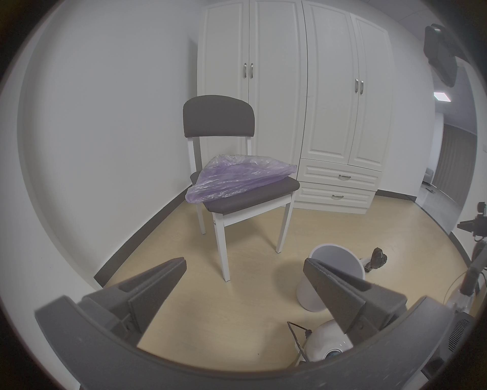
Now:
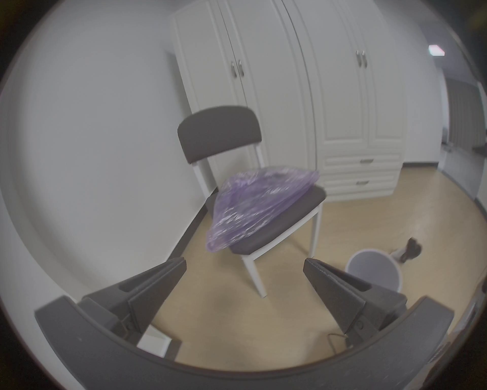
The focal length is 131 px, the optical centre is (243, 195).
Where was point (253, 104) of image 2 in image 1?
[254, 104]
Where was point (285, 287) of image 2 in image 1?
[250, 274]
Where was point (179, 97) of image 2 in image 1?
[188, 83]
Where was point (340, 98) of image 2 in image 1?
[331, 117]
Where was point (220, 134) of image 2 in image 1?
[219, 118]
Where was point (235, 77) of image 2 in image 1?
[244, 77]
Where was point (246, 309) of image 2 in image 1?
[208, 290]
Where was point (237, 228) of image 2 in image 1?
[217, 189]
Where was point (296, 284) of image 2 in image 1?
[261, 273]
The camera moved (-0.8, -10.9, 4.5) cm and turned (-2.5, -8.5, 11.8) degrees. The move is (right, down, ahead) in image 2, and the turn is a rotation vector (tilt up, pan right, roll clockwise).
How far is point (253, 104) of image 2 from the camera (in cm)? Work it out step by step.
Match in image 1: (254, 104)
Lens distortion: too large to triangulate
Depth by eye ~ 71.5 cm
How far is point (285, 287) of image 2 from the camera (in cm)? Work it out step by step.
Match in image 1: (250, 274)
Lens distortion: too large to triangulate
Depth by eye ~ 54.8 cm
